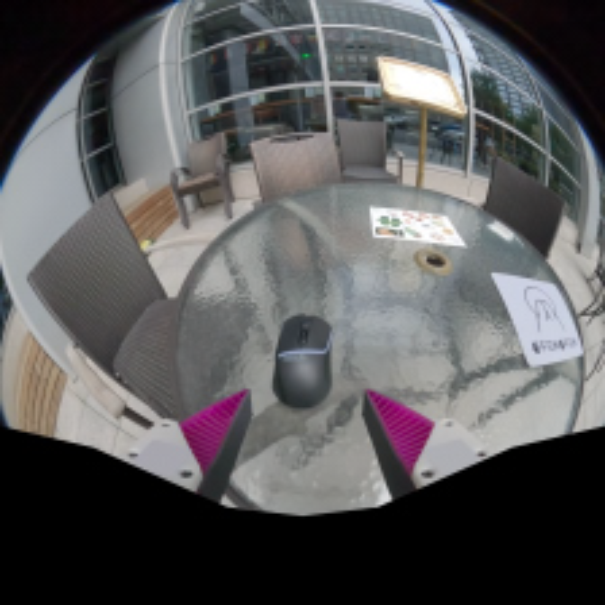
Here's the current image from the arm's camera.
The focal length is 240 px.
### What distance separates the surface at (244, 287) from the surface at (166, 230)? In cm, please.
276.1

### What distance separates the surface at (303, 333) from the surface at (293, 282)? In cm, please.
13.5

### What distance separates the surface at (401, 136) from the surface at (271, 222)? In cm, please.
267.5

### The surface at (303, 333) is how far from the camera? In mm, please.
261

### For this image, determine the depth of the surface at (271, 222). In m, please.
0.533

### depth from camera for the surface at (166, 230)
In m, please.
2.468

